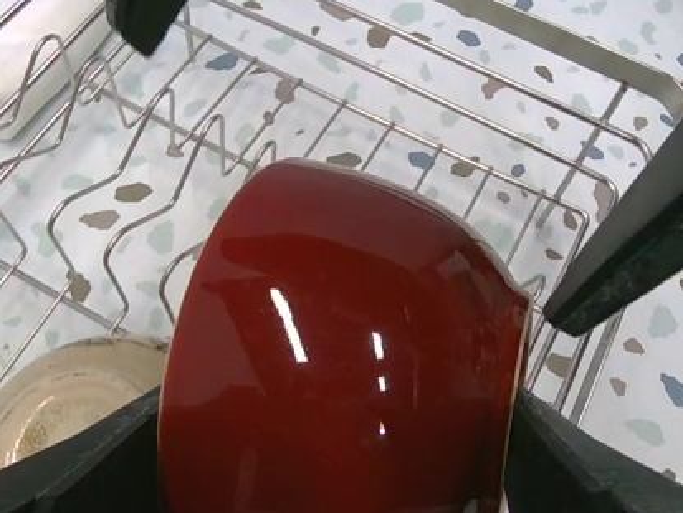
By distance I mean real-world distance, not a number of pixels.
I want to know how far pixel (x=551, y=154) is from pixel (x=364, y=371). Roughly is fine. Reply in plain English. I get 275 mm.
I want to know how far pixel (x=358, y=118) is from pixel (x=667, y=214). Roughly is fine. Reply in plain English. I get 317 mm.
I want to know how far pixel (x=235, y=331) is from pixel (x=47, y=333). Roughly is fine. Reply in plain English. I get 248 mm.
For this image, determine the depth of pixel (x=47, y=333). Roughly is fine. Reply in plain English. It's about 332 mm away.
